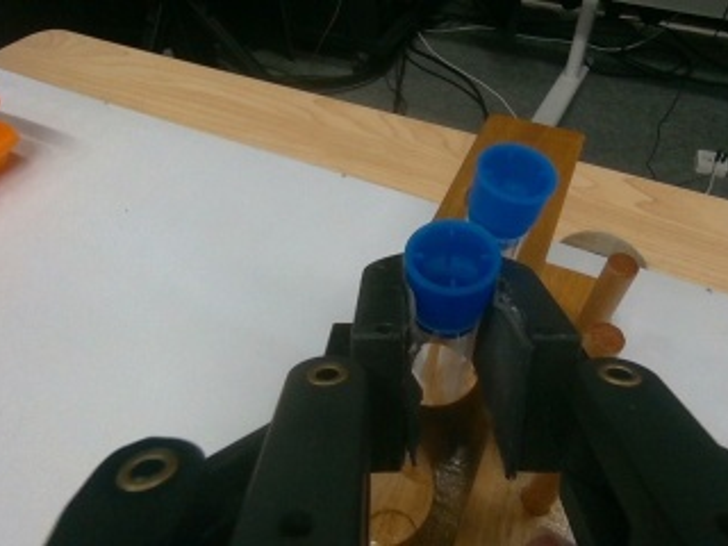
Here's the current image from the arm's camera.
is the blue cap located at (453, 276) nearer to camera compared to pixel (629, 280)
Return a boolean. True
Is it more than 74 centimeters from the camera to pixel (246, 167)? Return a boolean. False
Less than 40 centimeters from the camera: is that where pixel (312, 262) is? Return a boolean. True
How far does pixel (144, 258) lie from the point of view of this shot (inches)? 10.4 inches.
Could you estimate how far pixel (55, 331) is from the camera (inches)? 9.3 inches.
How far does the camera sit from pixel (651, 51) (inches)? 62.4 inches.
